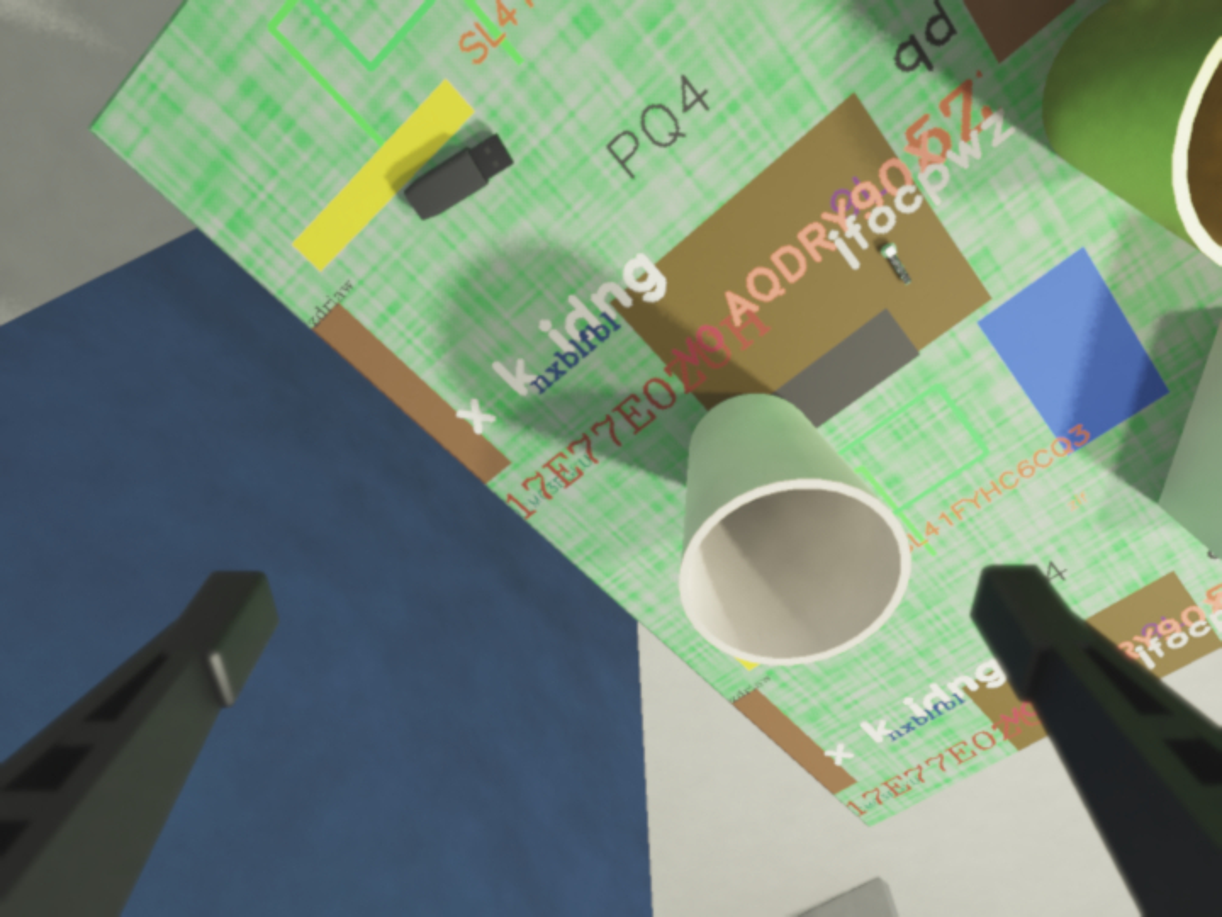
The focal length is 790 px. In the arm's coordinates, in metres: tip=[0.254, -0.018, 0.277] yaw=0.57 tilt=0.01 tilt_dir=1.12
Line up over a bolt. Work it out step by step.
Bolt: pixel (896, 262)
Spot straight below the gripper: (611, 209)
Error right in the image ≈ 0.112 m
Error up in the image ≈ -0.020 m
Image right, in the arm's axes = (cos(yaw), sin(yaw)) = (cos(0.57), sin(0.57)) = (0.842, 0.540)
Image up, in the arm's axes = (-sin(yaw), cos(yaw)) = (-0.540, 0.842)
Move = error right × image right + error up × image up = 0.112 × (0.842, 0.540) + (-0.020) × (-0.540, 0.842) = (0.105, 0.044) m
Goal = tip + move = (0.254, -0.018) + (0.105, 0.044) = (0.359, 0.026) m
Distance to move = √(0.105² + 0.044²) = 0.114 m
Already lined up (within 0.02 m)? 0.114 ≥ 0.02, so no
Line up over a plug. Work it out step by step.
Plug: pixel (457, 177)
Spot straight below the gripper: (611, 209)
Error right in the image ≈ -0.056 m
Error up in the image ≈ 0.015 m
Image right, in the arm's axes = (cos(yaw), sin(yaw)) = (cos(0.57), sin(0.57)) = (0.842, 0.540)
Image up, in the arm's axes = (-sin(yaw), cos(yaw)) = (-0.540, 0.842)
Move = error right × image right + error up × image up = -0.056 × (0.842, 0.540) + 0.015 × (-0.540, 0.842) = (-0.055, -0.018) m
Goal = tip + move = (0.254, -0.018) + (-0.055, -0.018) = (0.199, -0.036) m
Distance to move = √((-0.055)² + (-0.018)²) = 0.058 m
Already lined up (within 0.02 m)? 0.058 ≥ 0.02, so no
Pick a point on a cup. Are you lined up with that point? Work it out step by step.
Cup: pixel (783, 544)
Spot straight below the gripper: (611, 209)
Error right in the image ≈ 0.071 m
Error up in the image ≈ -0.132 m
Image right, in the arm's axes = (cos(yaw), sin(yaw)) = (cos(0.57), sin(0.57)) = (0.842, 0.540)
Image up, in the arm's axes = (-sin(yaw), cos(yaw)) = (-0.540, 0.842)
Move = error right × image right + error up × image up = 0.071 × (0.842, 0.540) + (-0.132) × (-0.540, 0.842) = (0.131, -0.073) m
Goal = tip + move = (0.254, -0.018) + (0.131, -0.073) = (0.385, -0.091) m
Distance to move = √(0.131² + (-0.073)²) = 0.150 m
Lined up (within 0.02 m)? 0.150 ≥ 0.02, so no
